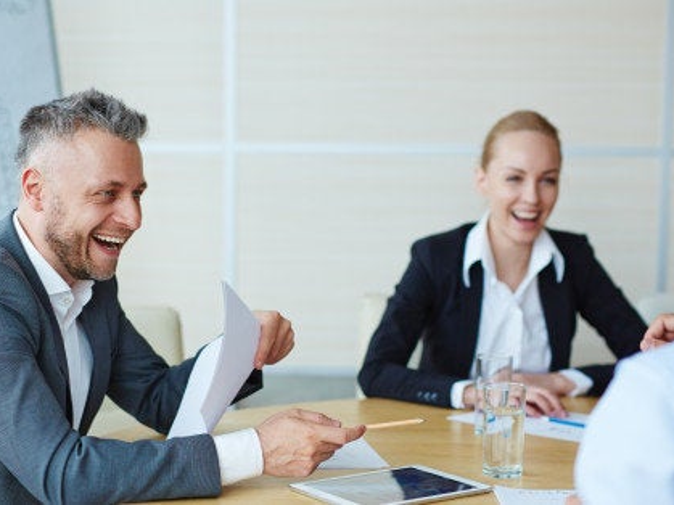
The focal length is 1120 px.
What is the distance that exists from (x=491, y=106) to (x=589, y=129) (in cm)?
33

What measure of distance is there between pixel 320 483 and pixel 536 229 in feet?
4.56

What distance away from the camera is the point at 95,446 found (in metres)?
1.59

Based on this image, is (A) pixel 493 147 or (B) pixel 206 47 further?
(B) pixel 206 47

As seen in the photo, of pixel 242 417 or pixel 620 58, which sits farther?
pixel 620 58

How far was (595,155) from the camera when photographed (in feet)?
12.2

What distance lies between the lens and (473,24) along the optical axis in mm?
3643

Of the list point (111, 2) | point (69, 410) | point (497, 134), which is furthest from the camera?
point (111, 2)

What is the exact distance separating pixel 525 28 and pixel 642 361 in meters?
2.86

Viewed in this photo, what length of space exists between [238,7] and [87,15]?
48cm

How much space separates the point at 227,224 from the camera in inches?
144

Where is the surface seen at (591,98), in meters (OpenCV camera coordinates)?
(0.83, -0.50, 3.69)

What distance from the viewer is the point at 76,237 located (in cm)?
191

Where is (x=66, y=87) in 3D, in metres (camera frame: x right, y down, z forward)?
(-0.86, -0.53, 3.56)

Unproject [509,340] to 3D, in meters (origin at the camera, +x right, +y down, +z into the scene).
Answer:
(0.44, 0.22, 2.86)

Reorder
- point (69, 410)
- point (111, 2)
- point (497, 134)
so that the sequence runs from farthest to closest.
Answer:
point (111, 2) → point (497, 134) → point (69, 410)

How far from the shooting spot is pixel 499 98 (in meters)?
3.67

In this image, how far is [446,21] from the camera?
3636 millimetres

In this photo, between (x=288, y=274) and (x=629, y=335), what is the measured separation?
1203 millimetres

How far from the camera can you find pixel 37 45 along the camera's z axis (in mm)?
3336

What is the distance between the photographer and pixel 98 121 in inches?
74.6

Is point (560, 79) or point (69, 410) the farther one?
point (560, 79)

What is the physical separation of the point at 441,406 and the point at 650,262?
5.45 ft
